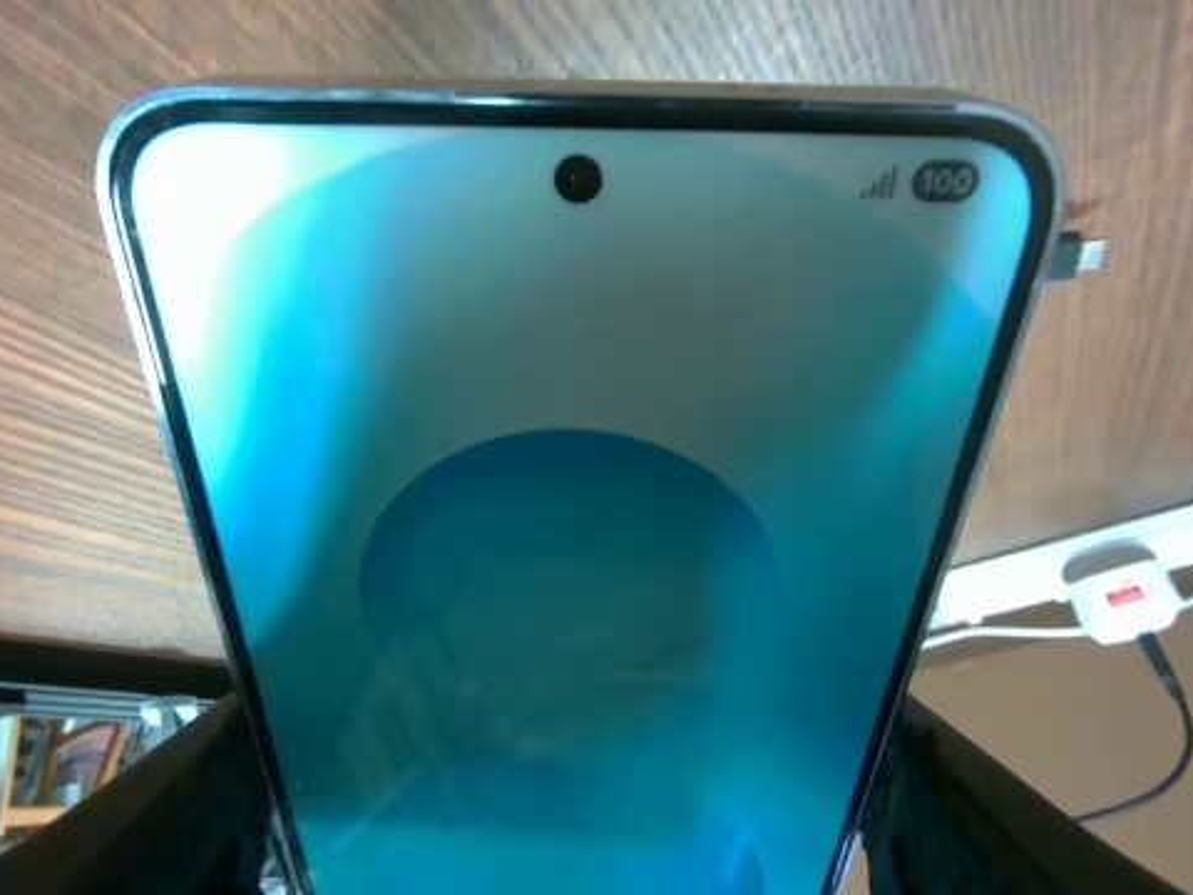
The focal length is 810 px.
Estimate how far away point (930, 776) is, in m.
0.080
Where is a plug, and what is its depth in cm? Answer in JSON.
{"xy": [1124, 595], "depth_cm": 43.8}
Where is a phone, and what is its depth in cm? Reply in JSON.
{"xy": [577, 339], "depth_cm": 6.7}
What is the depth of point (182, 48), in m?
0.127
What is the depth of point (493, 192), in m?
0.061
